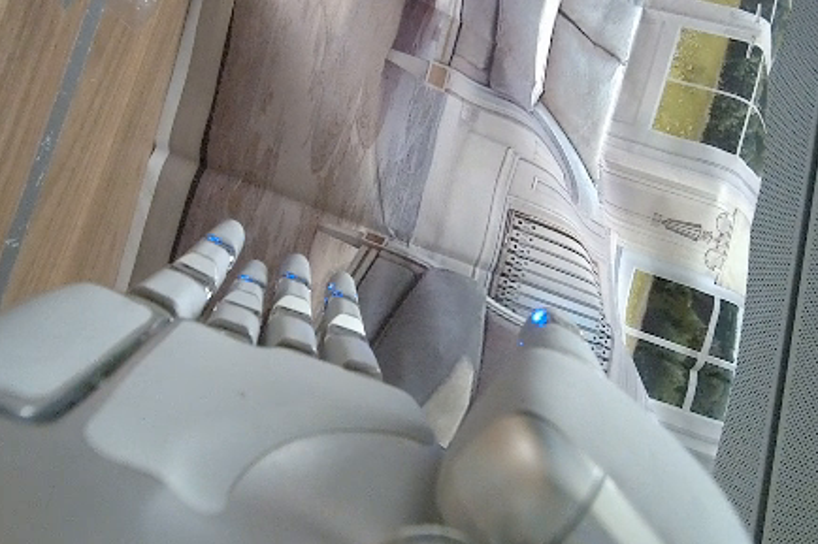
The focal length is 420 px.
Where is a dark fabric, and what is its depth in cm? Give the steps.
Position in the image: (430, 337)
Edges: (395, 308), (477, 362)
Size in the image = √((477 − 395)² + (362 − 308)²) = 98 px
Actual size ≈ 11.4 cm
Distance = focal length × actual size ÷ size in the image = 420 × 11.4 ÷ 98 = 48.9 cm
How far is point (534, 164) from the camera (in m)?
0.49
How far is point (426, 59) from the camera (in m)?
0.47
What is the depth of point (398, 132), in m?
0.46
